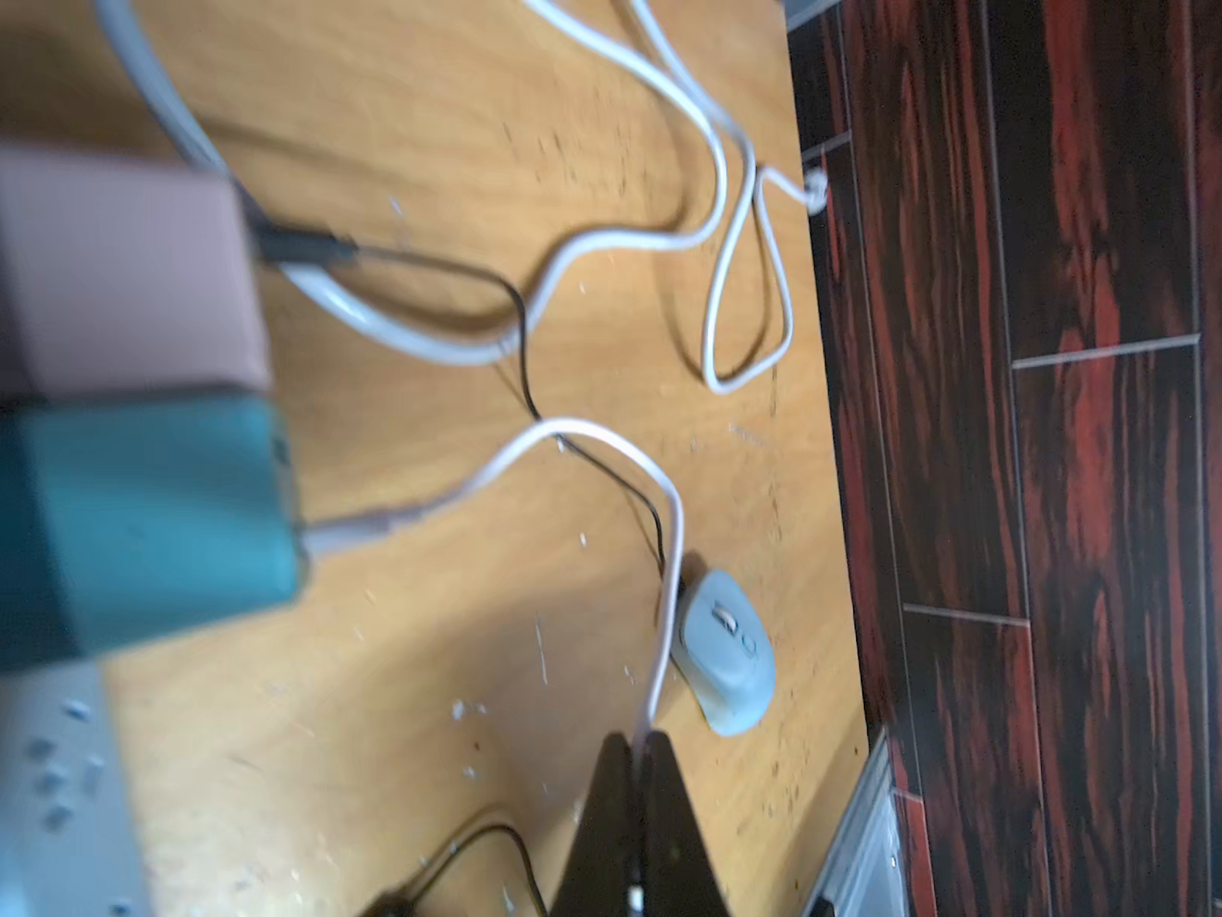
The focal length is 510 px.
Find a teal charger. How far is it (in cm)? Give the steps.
Location: (116, 513)
Edge pixels: (100, 404), (144, 639)
Size in pixels = sqrt((144 - 100)^2 + (639 - 404)^2) = 239 px
Actual size: about 3.8 cm
Distance = focal length * actual size / size in pixels = 510 * 3.8 / 239 = 8.1 cm
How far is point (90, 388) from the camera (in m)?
0.086
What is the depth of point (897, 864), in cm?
59.1
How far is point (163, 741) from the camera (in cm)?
13.2
